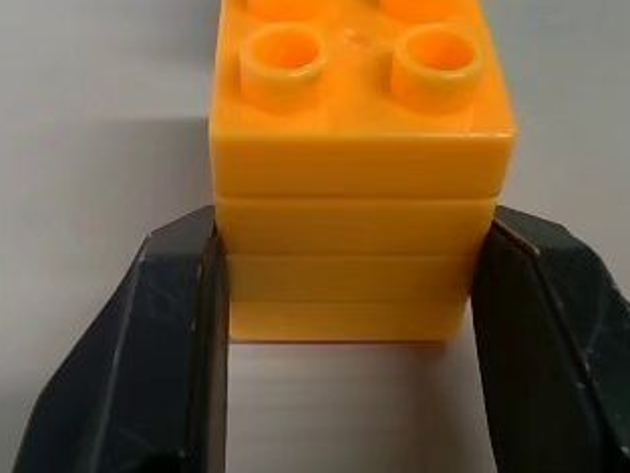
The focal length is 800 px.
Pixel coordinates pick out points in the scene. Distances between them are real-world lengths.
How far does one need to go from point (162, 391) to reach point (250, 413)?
0.034 m

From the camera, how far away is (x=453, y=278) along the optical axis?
0.104 metres

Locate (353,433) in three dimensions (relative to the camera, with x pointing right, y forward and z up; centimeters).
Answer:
(0.5, 9.9, -2.4)

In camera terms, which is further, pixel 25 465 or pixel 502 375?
pixel 502 375

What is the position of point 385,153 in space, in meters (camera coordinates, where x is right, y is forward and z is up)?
(0.007, 0.085, 0.009)

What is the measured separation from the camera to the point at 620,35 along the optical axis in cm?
14.6

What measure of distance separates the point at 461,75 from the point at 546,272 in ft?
0.073

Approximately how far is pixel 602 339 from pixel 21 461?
51 mm

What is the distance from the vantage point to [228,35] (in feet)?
0.311

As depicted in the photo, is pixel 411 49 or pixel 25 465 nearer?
pixel 25 465

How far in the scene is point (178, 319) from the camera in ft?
0.253

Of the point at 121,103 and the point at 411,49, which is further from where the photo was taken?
the point at 121,103

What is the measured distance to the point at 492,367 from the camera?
99 millimetres

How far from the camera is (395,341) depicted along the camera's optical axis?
0.337ft

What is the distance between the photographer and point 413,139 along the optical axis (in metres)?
0.084

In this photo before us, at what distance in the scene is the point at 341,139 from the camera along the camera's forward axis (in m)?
0.084
